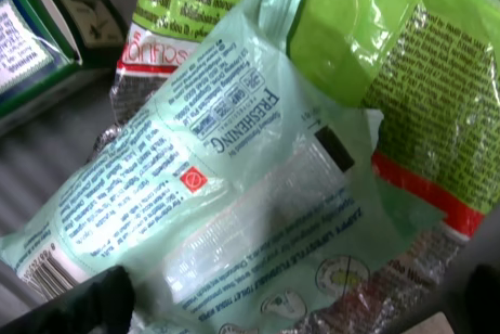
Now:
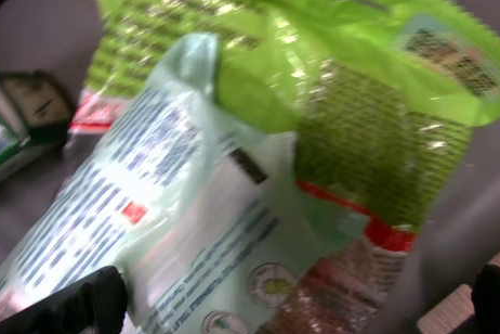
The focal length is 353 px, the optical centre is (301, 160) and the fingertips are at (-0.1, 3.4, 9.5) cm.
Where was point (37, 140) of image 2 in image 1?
[90, 64]
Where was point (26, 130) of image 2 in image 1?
[81, 51]
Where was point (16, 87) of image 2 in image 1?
[71, 1]
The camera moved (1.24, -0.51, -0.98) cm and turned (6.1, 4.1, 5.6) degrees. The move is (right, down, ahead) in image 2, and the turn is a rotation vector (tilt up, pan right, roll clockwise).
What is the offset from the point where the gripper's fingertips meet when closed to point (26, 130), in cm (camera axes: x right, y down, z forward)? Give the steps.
Same point in image 1: (81, 51)
Lens distortion: small
With the camera's turn undone = (81, 51) rotated by (-6.1, -4.1, -5.6) degrees = (42, 110)
Disparity in y = 110 - 130 = -20 px
Pixels from centre = 110 - 160 = -50 px
Depth = (focal length * move down - pixels from centre * move ahead) / disparity = (353 * (-0.51) - (-50) * (-0.98)) / (-20) = (-180.03 - 49) / (-20) = -229.03 / (-20) = 11.5 cm
Right of the camera = (x - centre x) * depth / focal length = (26 - 301) * 11.5 / 353 = -9.0 cm
Down from the camera = (y - centre y) * depth / focal length = (130 - 160) * 11.5 / 353 = -1.0 cm
Offset = (right, down, depth) - fingertips = (-9.0, -1.0, 11.5) - (-0.1, 3.4, 9.5) = (-8.9, -4.4, 2.0) cm
Between the fingers? no
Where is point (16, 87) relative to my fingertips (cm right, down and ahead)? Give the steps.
Same point in image 1: (71, 1)
Lens distortion: small
With the camera's turn undone = (71, 1) rotated by (-6.1, -4.1, -5.6) degrees = (30, 62)
Disparity in y = 62 - 87 = -25 px
Pixels from centre = 62 - 160 = -98 px
Depth = (focal length * move down - pixels from centre * move ahead) / disparity = (353 * (-0.51) - (-98) * (-0.98)) / (-25) = (-180.03 - 96.04) / (-25) = -276.07 / (-25) = 11.0 cm
Right of the camera = (x - centre x) * depth / focal length = (16 - 301) * 11.0 / 353 = -8.9 cm
Down from the camera = (y - centre y) * depth / focal length = (87 - 160) * 11.0 / 353 = -2.3 cm
Offset = (right, down, depth) - fingertips = (-8.9, -2.3, 11.0) - (-0.1, 3.4, 9.5) = (-8.8, -5.7, 1.5) cm
Between the fingers? no
